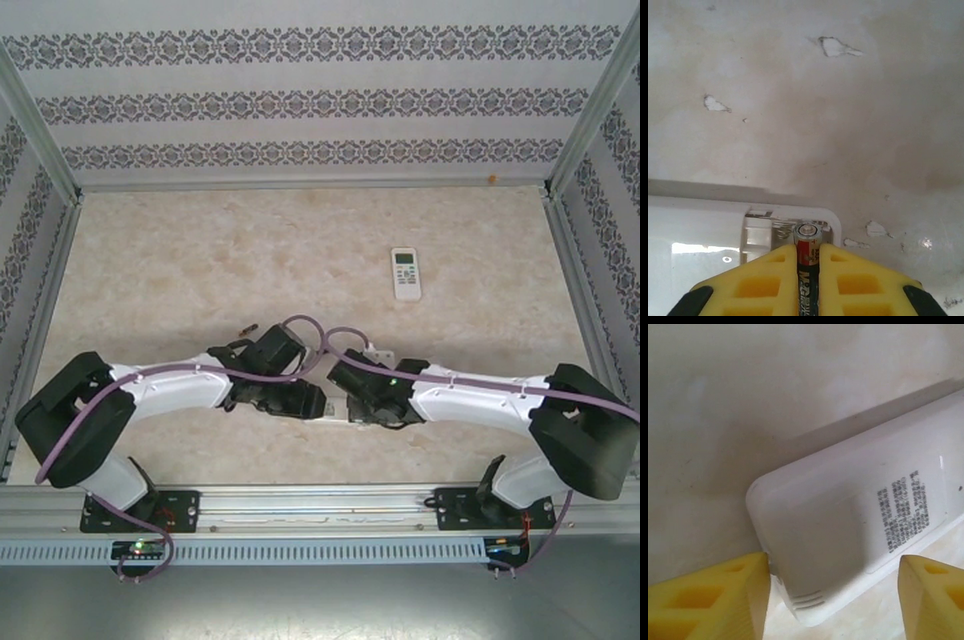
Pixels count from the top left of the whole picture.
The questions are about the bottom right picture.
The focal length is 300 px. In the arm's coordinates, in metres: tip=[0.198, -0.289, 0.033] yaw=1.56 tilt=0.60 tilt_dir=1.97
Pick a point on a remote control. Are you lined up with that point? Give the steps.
Remote control: pixel (861, 518)
Spot straight below the gripper: (832, 566)
Gap right in the picture ≈ 0.010 m
Gap up in the picture ≈ 0.013 m
Picture right, in the arm's axes = (cos(yaw), sin(yaw)) = (cos(1.56), sin(1.56)) = (0.011, 1.000)
Picture up, in the arm's axes = (-sin(yaw), cos(yaw)) = (-1.000, 0.011)
Move = gap right · picture right + gap up · picture up = 0.010 · (0.011, 1.000) + 0.013 · (-1.000, 0.011) = (-0.013, 0.010) m
Goal = tip + move = (0.198, -0.289) + (-0.013, 0.010) = (0.185, -0.279) m
Distance to move = √((-0.013)² + 0.010²) = 0.016 m
Lined up (within 0.02 m)? 0.016 < 0.02, so yes
